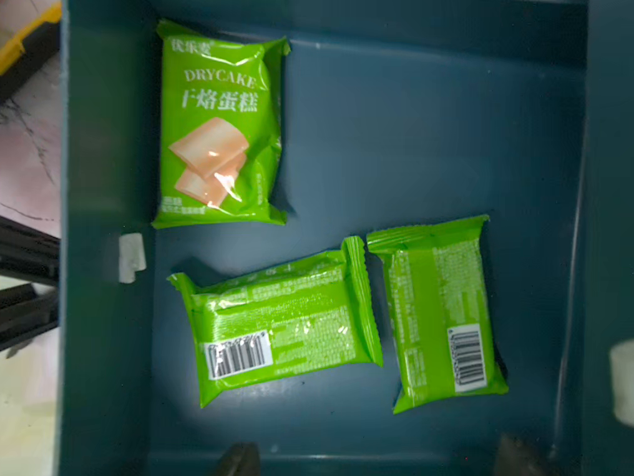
> If the screen darkens row by row starting at the bottom, which of the small packet located at x=287, y=321 or the green packet located at x=220, y=79 goes dark first?
the small packet
> Relative to the green packet located at x=220, y=79, is a rightward gripper move in the camera view a move away from or toward it?
away from
